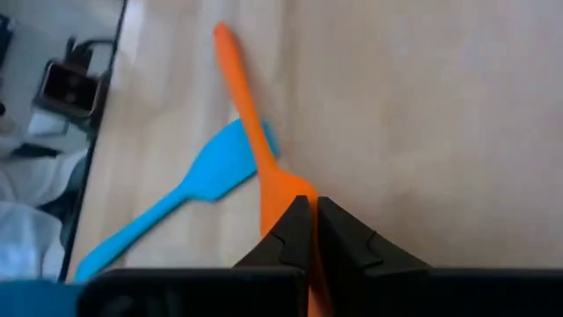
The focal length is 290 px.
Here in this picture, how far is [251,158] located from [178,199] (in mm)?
61

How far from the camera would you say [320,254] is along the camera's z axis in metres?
0.091

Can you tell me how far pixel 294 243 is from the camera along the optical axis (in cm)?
6.8

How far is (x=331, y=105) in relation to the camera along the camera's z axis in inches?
5.35

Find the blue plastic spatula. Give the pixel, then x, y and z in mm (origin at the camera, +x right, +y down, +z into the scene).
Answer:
[180,198], at (-65, 24, 179)

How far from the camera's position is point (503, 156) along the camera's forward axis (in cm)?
9.4

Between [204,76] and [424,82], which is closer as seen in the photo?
[424,82]

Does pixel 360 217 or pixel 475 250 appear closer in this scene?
pixel 475 250

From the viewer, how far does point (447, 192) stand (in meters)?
0.101

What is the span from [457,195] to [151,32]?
280mm

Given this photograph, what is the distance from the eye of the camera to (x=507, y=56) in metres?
0.100

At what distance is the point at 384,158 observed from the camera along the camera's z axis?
0.380 feet

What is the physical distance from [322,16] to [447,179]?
0.105m

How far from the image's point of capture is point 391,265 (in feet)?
0.191

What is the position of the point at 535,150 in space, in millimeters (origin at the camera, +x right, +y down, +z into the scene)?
(81, -3, 90)

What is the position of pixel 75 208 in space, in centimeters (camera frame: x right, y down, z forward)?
(-19.5, 4.5, 26.4)

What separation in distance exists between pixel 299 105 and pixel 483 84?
0.078 metres

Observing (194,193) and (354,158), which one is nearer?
(354,158)
